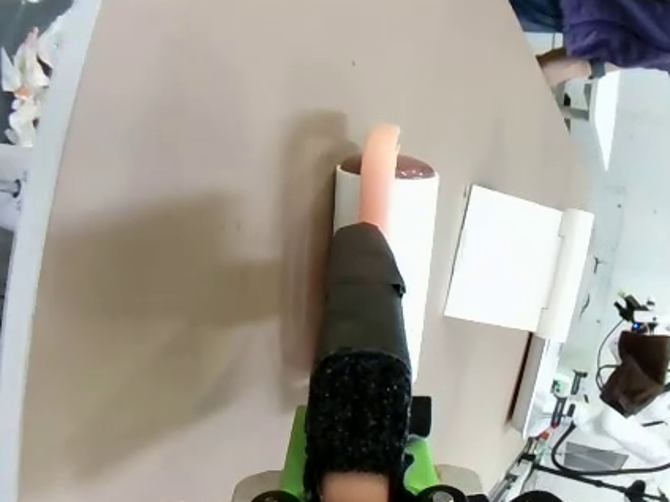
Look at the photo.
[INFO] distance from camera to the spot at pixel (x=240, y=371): 22.3 cm.
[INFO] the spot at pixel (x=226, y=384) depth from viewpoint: 21.7 cm.
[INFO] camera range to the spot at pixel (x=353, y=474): 10.1 cm.
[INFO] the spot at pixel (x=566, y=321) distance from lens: 43.2 cm.
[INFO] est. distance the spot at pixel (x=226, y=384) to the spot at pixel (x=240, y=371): 0.9 cm.
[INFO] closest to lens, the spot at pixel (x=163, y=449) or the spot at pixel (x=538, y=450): The spot at pixel (x=163, y=449).
